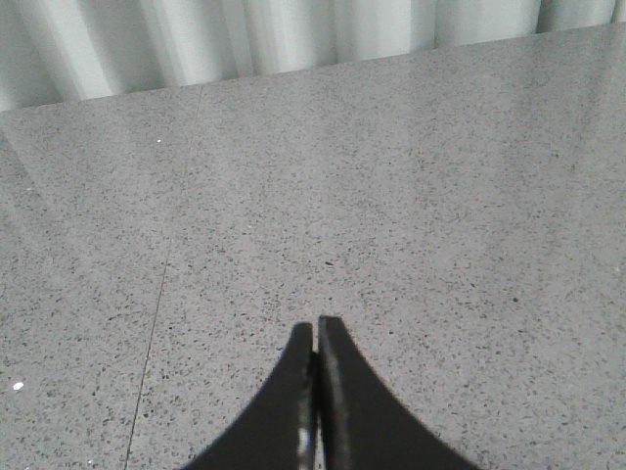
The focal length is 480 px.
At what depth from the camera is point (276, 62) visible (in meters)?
0.644

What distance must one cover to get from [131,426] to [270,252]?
0.500 feet

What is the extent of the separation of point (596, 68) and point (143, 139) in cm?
52.5

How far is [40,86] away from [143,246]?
367 mm

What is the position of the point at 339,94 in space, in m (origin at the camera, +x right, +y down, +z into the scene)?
(0.028, -0.158, 0.580)

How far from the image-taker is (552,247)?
1.132ft

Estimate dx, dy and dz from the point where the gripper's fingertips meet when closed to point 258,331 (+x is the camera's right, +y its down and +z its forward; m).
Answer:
(-0.039, 0.038, 0.196)

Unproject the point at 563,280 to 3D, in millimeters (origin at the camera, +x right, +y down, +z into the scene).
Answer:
(164, 37, 320)

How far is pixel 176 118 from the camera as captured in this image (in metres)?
0.574

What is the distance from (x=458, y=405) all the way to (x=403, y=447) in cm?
21.6

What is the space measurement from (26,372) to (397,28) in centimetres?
56.1

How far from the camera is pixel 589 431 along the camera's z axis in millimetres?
243

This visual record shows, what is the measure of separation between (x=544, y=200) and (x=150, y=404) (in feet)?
1.059

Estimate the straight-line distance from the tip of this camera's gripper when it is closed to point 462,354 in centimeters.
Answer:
19.3

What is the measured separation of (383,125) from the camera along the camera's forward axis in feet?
1.670

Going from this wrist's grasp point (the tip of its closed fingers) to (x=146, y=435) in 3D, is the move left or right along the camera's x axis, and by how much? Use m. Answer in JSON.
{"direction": "left", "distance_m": 0.095}

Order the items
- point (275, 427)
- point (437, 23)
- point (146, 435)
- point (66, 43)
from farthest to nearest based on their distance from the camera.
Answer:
point (437, 23) → point (66, 43) → point (146, 435) → point (275, 427)

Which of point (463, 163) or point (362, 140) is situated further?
point (362, 140)

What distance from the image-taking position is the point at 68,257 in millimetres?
394

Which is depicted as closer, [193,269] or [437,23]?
[193,269]

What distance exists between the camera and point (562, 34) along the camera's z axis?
2.119 ft

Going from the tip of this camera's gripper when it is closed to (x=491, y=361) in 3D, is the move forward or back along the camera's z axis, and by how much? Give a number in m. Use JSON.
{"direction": "forward", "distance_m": 0.162}

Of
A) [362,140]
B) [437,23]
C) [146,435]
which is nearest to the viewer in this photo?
[146,435]

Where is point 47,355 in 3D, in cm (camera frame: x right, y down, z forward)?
(-17.7, 8.6, 31.7)

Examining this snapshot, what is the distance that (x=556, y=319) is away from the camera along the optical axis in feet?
0.974

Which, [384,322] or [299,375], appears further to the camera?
[384,322]

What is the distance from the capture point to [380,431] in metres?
0.070
